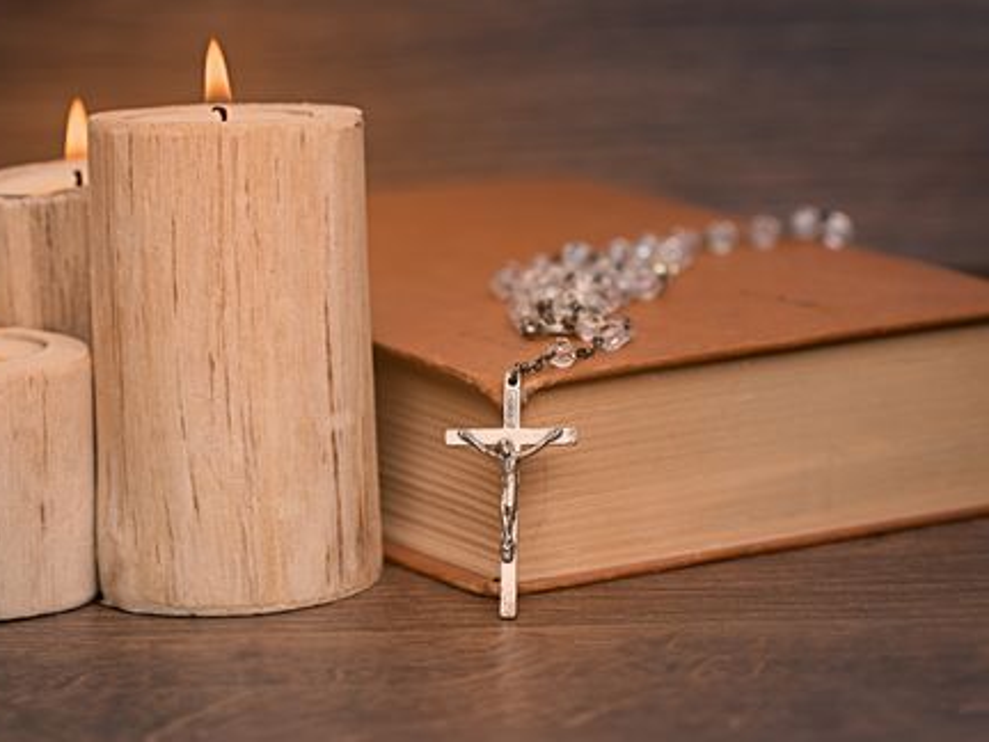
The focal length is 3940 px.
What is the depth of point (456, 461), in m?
0.802
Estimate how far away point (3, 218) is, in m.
0.821
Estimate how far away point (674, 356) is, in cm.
79.5
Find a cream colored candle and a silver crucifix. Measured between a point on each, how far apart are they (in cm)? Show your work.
Cream colored candle: at (232, 360), depth ≈ 77.0 cm
Silver crucifix: at (509, 459), depth ≈ 77.5 cm
Gap across the image ≈ 5.8 cm
Depth gap = 77.5 - 77.0 = 0.5 cm
Straight-line distance = sqrt(gap across the image^2 + depth gap^2) = sqrt(5.8^2 + 0.5^2) = 5.8 cm
